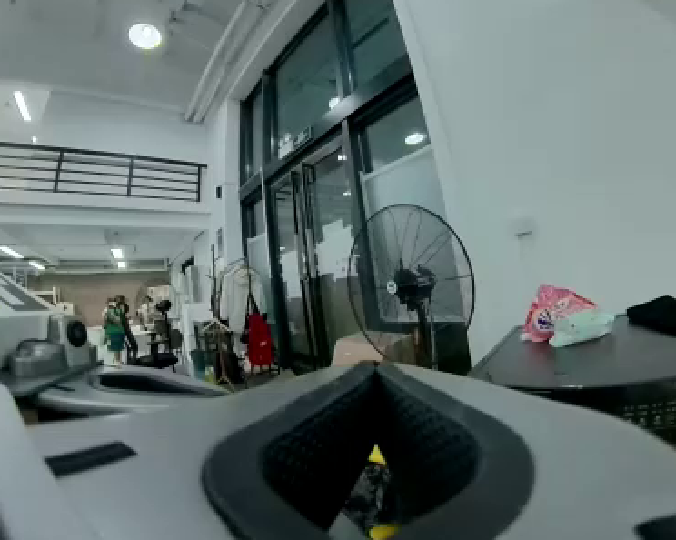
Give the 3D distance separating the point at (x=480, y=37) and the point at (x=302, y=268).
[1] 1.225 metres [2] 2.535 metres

2

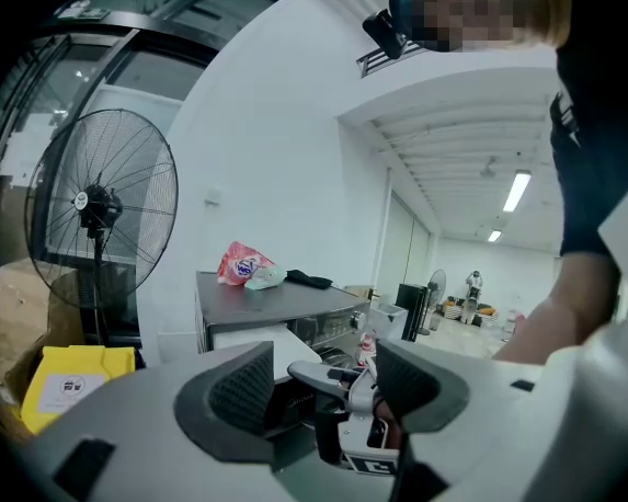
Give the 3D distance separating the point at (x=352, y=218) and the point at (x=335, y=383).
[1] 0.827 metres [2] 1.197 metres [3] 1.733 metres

3

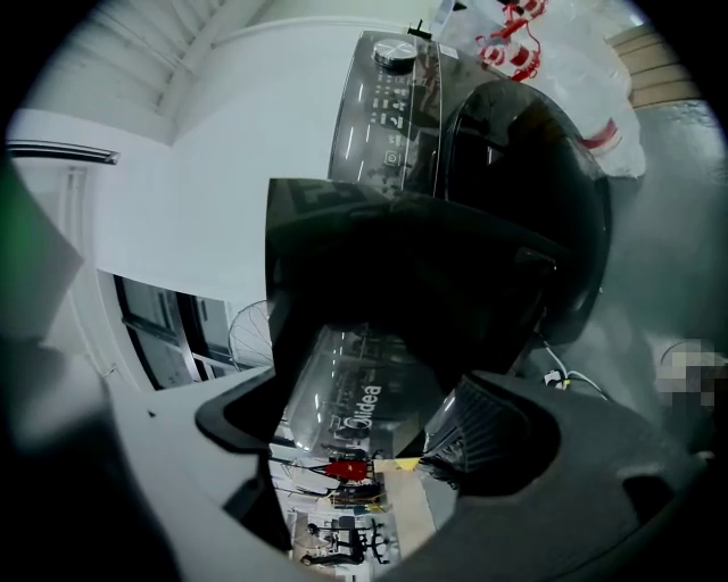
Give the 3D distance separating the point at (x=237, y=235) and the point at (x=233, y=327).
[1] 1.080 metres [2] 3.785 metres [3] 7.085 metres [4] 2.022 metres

1

